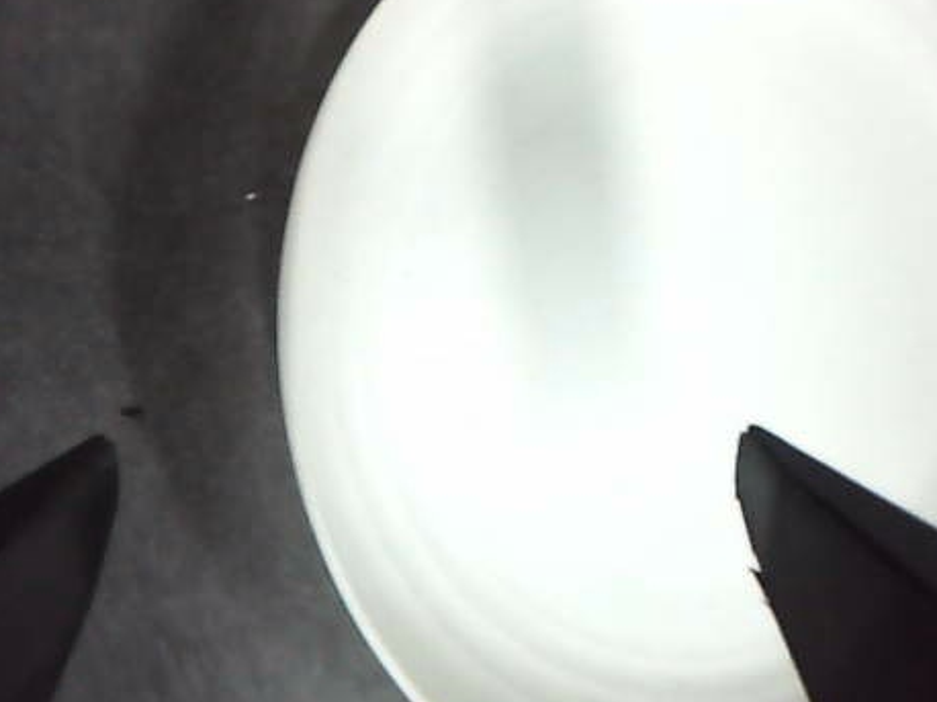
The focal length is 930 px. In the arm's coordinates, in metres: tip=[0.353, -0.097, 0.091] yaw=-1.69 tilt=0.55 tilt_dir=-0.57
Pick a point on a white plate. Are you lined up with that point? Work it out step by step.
White plate: pixel (690, 150)
Spot straight below the gripper: (360, 427)
Gap right in the image ≈ 0.078 m
Gap up in the image ≈ 0.061 m
Image right, in the arm's axes = (cos(yaw), sin(yaw)) = (cos(-1.69), sin(-1.69)) = (-0.119, -0.993)
Image up, in the arm's axes = (-sin(yaw), cos(yaw)) = (0.993, -0.119)
Move = gap right × image right + gap up × image up = 0.078 × (-0.119, -0.993) + 0.061 × (0.993, -0.119) = (0.051, -0.085) m
Target = tip + move = (0.353, -0.097) + (0.051, -0.085) = (0.404, -0.182) m
Length of the move = √(0.051² + (-0.085)²) = 0.099 m
Lined up (within 0.02 m)? 0.099 ≥ 0.02, so no
